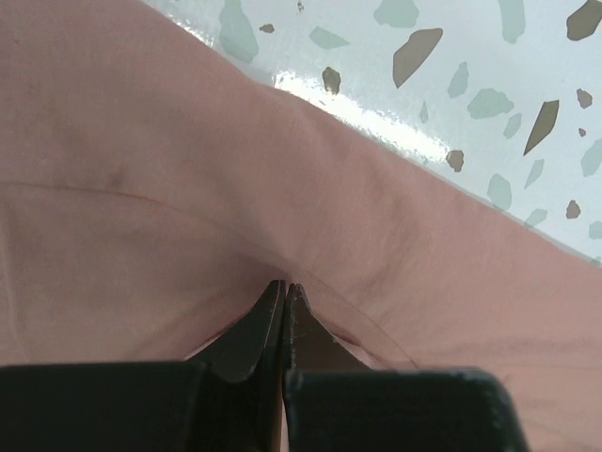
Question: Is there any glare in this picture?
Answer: Yes, a bright reflection on the speckled surface.

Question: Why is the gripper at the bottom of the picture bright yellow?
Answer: It isn't yellow; it's black.

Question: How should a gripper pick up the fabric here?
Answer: Pinch a raised fold or an edge gently and lift slowly so it doesn't slip or snag.

Question: Does the camera see the pink cloth near (141, 189) at a greater distance than point (566, 110)? Return a boolean.
Answer: false

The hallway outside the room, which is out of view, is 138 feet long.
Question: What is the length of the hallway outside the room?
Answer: 138 feet

